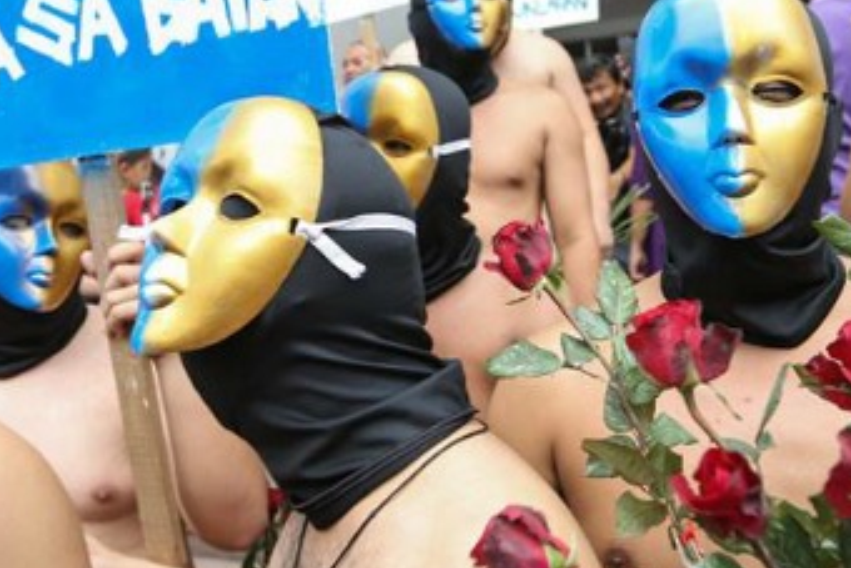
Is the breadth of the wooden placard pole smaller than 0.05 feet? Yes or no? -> no
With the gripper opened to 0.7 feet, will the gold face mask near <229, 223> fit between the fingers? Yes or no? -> yes
